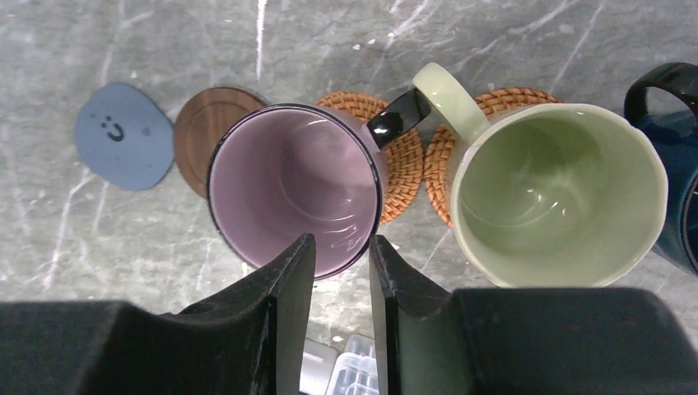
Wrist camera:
Is the gripper's alignment error with respect to the woven tan round coaster at <362, 104> at most 12 millimetres? (Y/N)
N
Which direction in the image, down or up, should the glossy mauve-grey ceramic mug at <299, 169> be moved toward the woven tan round coaster at <362, 104>?
Up
Assuming the gripper stays put, which way should the pale green cup be moved to align with it? Answer left or right.
Left
So in this frame, is the gripper off to the left or the right of the navy blue mug at <670, 129>?
Left
From the camera's view, to reach the pale green cup, which way must the glossy mauve-grey ceramic mug at <299, 169> travel horizontally?
Right
In the direction the gripper is pointing, would moving 190 millimetres leave the fingertips short of the woven tan round coaster at <362, 104>? (Y/N)
N
